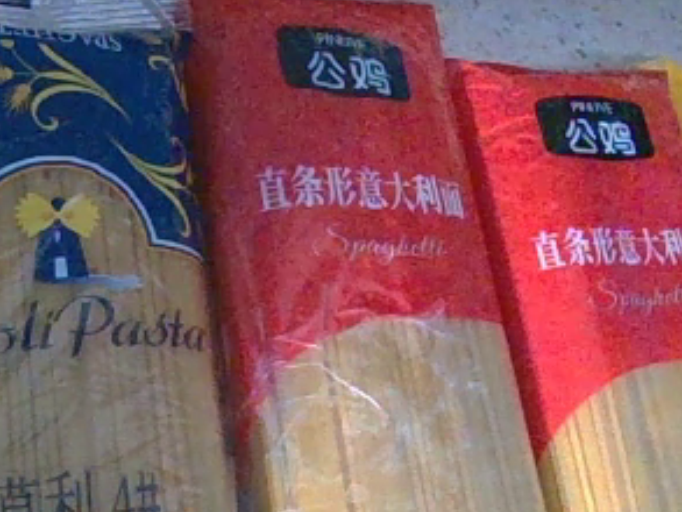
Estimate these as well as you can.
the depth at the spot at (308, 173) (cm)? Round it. about 23 cm
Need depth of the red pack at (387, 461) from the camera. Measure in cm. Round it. about 21 cm
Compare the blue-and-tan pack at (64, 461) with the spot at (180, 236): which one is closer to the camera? the blue-and-tan pack at (64, 461)
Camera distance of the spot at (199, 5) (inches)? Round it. about 10 in
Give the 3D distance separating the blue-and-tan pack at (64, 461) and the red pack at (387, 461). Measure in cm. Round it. about 8 cm
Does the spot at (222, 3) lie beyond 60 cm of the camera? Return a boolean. false
